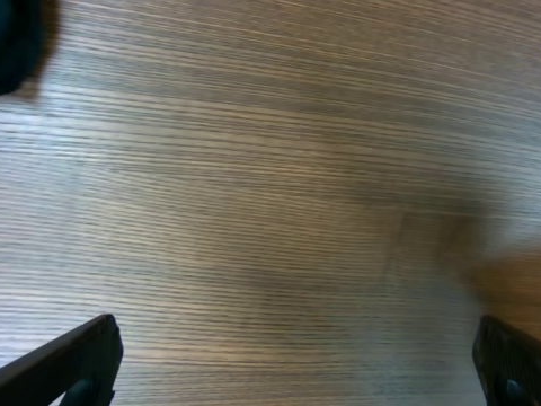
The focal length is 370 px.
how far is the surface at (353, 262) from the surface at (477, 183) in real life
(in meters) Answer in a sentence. Measured in 3D, the distance from the surface at (477, 183) to the surface at (353, 262) is 0.086 m.
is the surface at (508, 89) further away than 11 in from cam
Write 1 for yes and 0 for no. 0
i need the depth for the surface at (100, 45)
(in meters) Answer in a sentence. In camera coordinates, the surface at (100, 45) has a depth of 0.165 m.
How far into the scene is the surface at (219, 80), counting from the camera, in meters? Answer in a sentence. The depth of the surface at (219, 80) is 0.174 m.
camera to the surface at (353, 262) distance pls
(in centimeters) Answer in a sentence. Seen from the camera, the surface at (353, 262) lies at a depth of 20.1 cm.
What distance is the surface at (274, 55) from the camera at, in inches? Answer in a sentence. The distance between the lens and the surface at (274, 55) is 6.9 in.
